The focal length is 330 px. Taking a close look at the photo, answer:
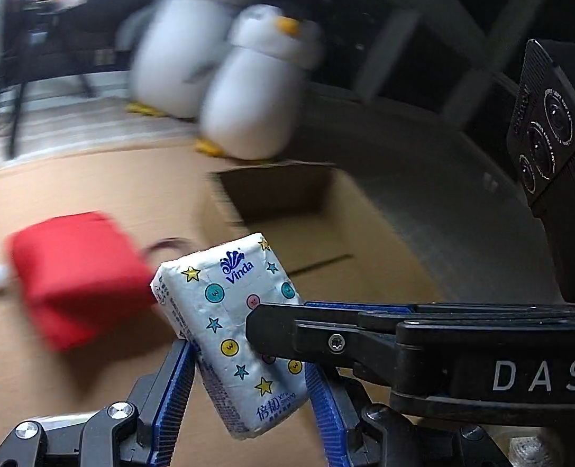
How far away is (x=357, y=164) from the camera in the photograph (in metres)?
0.58

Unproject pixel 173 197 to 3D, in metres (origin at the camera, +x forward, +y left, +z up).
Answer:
(0.334, 0.121, 0.041)

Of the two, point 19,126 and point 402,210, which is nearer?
point 19,126

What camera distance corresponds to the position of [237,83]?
1.146 feet

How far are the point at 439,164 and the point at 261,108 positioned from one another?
0.66m

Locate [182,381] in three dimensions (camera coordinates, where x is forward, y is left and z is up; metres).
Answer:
(0.096, 0.034, -0.048)

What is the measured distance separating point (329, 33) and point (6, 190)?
0.73m

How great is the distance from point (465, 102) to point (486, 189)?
1.918 feet

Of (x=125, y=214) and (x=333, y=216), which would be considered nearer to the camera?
(x=125, y=214)

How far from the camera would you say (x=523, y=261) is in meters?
0.70

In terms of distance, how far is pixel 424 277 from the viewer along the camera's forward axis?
0.32m

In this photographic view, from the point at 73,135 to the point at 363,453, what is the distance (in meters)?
0.45

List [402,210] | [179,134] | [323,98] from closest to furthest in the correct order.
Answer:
[179,134] < [402,210] < [323,98]

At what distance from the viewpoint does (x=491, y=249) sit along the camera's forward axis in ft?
2.07

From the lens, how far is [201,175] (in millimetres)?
376

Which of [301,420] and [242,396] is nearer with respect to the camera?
[242,396]

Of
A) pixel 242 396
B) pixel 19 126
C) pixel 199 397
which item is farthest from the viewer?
pixel 19 126

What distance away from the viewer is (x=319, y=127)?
2.059 feet

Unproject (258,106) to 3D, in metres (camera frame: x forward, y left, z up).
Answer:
(0.363, 0.030, 0.149)

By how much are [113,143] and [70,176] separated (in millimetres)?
86

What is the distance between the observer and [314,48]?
346mm

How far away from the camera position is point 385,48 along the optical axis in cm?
77.3

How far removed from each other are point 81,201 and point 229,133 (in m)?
0.19
